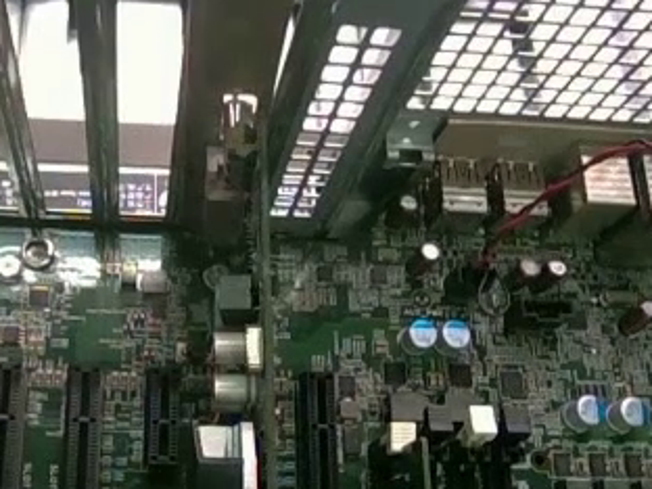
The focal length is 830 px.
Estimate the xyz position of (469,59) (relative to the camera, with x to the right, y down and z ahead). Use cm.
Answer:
(3.3, -4.3, 20.5)

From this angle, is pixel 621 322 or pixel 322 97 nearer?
pixel 322 97

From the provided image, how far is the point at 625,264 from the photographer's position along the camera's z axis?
26.2cm

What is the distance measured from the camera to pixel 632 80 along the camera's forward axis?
21.8 centimetres

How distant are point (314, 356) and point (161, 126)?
79mm

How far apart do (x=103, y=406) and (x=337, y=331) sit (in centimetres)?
6.9

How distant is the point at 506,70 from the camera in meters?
0.209

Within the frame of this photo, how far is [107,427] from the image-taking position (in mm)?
209

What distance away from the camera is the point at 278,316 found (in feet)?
0.766

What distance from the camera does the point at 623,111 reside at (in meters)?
0.231

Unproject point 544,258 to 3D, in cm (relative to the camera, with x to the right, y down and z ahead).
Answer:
(6.3, 0.4, 25.6)

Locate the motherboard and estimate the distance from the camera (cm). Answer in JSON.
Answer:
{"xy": [529, 477], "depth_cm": 23.0}

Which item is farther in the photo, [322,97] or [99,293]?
[99,293]

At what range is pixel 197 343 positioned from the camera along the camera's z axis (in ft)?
0.734

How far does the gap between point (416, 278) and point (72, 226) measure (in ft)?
0.330

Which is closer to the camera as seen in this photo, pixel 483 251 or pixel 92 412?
pixel 92 412

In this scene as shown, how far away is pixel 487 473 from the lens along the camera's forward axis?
0.223 metres

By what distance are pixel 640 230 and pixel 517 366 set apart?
0.050 meters
